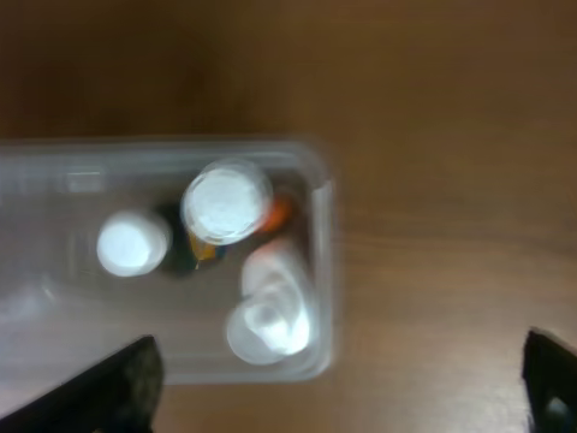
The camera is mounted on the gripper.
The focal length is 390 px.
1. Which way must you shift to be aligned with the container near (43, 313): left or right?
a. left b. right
a.
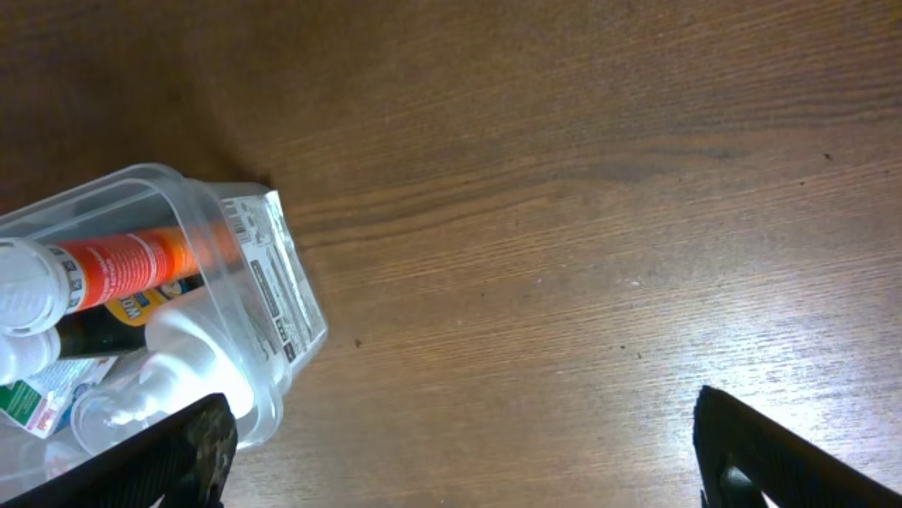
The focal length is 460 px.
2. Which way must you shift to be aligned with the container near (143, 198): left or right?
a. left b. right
a.
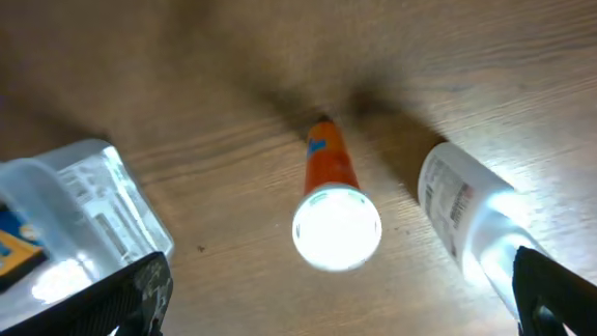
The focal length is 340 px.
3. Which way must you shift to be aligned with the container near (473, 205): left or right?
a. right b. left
a.
